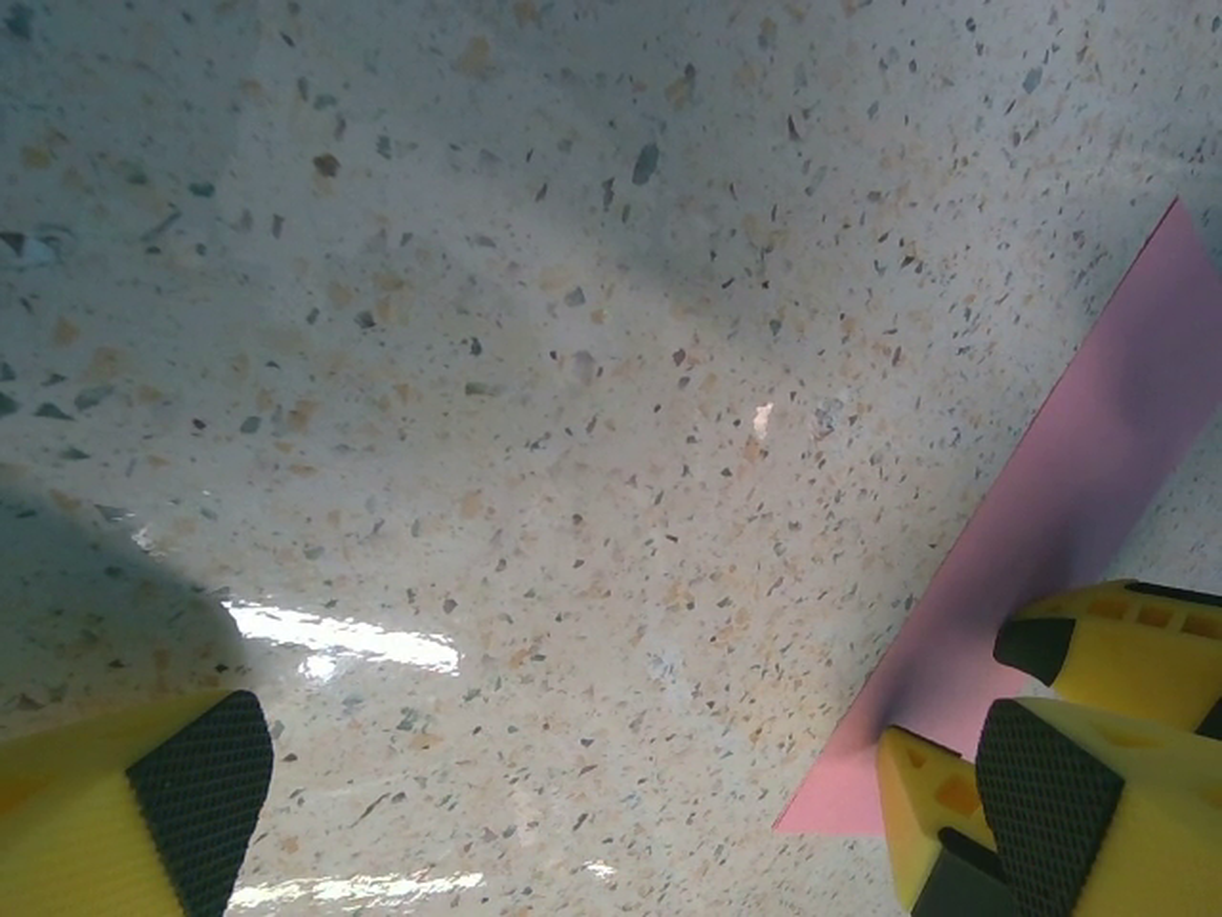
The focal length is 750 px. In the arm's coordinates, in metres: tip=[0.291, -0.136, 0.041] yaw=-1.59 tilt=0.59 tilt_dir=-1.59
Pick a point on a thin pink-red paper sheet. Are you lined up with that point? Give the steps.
Thin pink-red paper sheet: at (1138, 390)
Where the gripper would land: (509, 599)
Offset right in the picture: about 0.196 m
Offset up in the picture: about -0.006 m, after correcting for the viewing angle (in raw pixels, the point is above the landing spot)
Picture right, in the arm's axes = (cos(yaw), sin(yaw)) = (cos(-1.59), sin(-1.59)) = (-0.019, -1.000)
Picture up, in the arm's axes = (-sin(yaw), cos(yaw)) = (1.000, -0.019)
Move = offset right * picture right + offset up * picture up = 0.196 * (-0.019, -1.000) + (-0.006) * (1.000, -0.019) = (-0.010, -0.196) m
New position = tip + move = (0.291, -0.136) + (-0.010, -0.196) = (0.281, -0.332) m
Distance to move = sqrt((-0.010)^2 + (-0.196)^2) = 0.196 m
Lined up (within 0.02 m)? 0.196 >= 0.02, so no
